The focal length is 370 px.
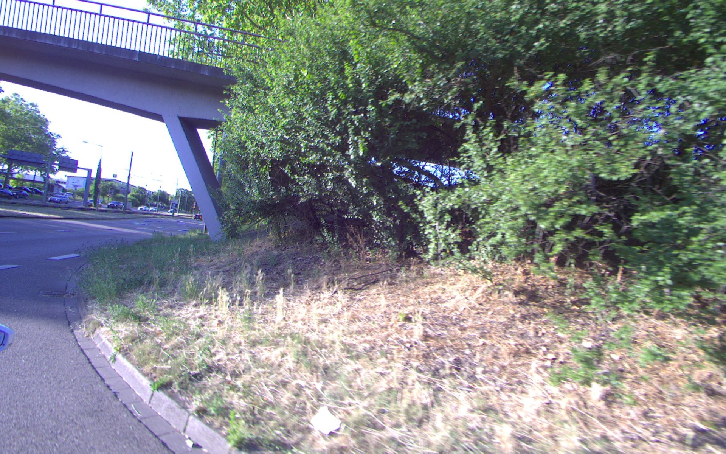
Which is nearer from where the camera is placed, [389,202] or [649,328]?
[649,328]

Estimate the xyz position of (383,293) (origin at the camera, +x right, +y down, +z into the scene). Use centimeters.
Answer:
(27, 77, 532)

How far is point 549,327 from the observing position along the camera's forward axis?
421 cm

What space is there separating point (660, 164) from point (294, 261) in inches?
228

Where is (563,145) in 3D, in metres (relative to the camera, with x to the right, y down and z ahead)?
(1.67, -0.74, 3.12)

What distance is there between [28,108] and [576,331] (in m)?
101

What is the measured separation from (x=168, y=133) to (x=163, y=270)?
6.56 meters

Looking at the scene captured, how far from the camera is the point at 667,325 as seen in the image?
160 inches

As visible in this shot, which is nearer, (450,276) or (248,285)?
(450,276)

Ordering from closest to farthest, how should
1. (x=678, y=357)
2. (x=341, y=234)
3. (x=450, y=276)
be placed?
1. (x=678, y=357)
2. (x=450, y=276)
3. (x=341, y=234)

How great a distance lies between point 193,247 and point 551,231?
349 inches

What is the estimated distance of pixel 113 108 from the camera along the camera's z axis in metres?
13.6

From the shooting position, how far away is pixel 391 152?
5.31 metres

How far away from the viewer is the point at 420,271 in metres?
5.95

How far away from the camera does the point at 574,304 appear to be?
452 centimetres

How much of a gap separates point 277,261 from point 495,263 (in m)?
4.30

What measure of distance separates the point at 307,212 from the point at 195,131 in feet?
27.7

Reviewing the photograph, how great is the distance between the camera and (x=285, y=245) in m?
9.35

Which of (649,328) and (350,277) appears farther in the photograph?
(350,277)

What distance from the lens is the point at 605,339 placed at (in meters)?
3.95

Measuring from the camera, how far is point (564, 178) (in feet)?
9.66

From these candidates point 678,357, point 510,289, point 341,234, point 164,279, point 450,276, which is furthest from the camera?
point 341,234

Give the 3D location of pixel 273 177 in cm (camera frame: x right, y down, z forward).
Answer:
(-199, -126, 817)
